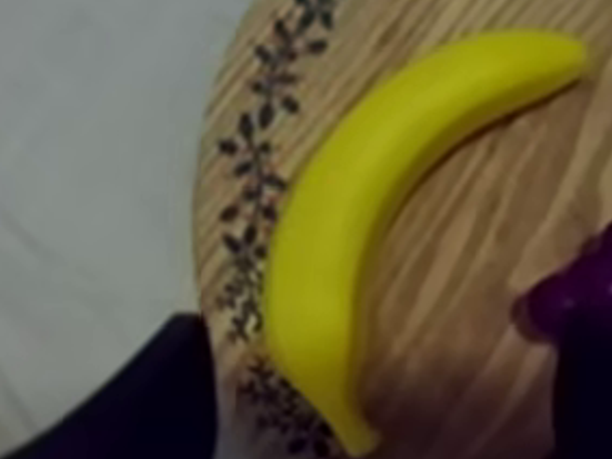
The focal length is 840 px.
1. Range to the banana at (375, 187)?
Approx. 27.1 centimeters.
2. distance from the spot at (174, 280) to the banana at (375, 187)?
Approx. 9.4 centimeters.
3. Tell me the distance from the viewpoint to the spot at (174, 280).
Approx. 32.0 centimeters.
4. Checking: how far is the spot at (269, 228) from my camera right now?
Approx. 30.2 centimeters.
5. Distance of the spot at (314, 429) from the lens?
Approx. 28.7 centimeters.
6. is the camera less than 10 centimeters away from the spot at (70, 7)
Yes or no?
No.
